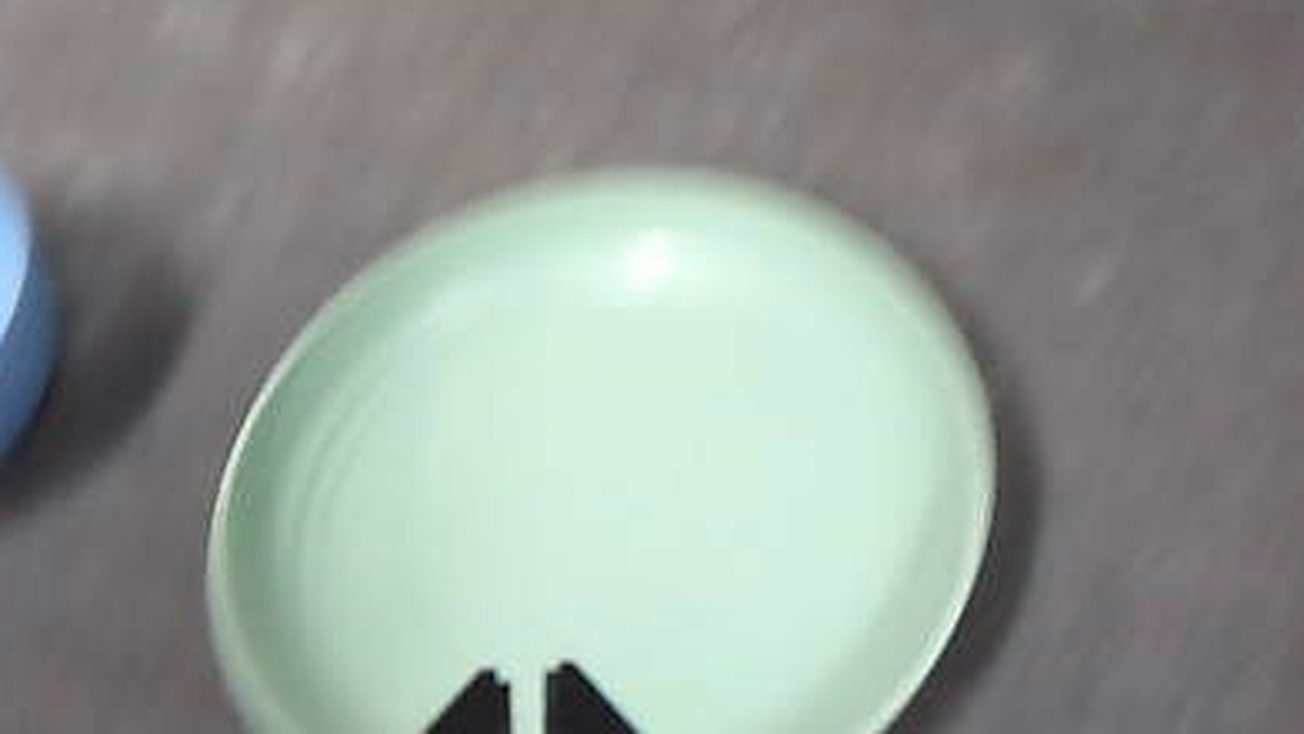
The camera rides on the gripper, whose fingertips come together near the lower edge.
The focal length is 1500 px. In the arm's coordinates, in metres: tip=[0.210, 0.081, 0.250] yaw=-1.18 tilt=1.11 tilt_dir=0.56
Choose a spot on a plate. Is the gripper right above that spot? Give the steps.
Plate: pixel (601, 465)
Spot straight below the gripper: below the image
Error right in the image ≈ -0.045 m
Error up in the image ≈ 0.184 m
Image right, in the arm's axes = (cos(yaw), sin(yaw)) = (cos(-1.18), sin(-1.18)) = (0.381, -0.925)
Image up, in the arm's axes = (-sin(yaw), cos(yaw)) = (0.925, 0.381)
Move = error right × image right + error up × image up = -0.045 × (0.381, -0.925) + 0.184 × (0.925, 0.381) = (0.153, 0.112) m
Target = tip + move = (0.210, 0.081) + (0.153, 0.112) = (0.363, 0.193) m
Length of the move = √(0.153² + 0.112²) = 0.190 m
Lined up (within 0.02 m)? 0.190 ≥ 0.02, so no
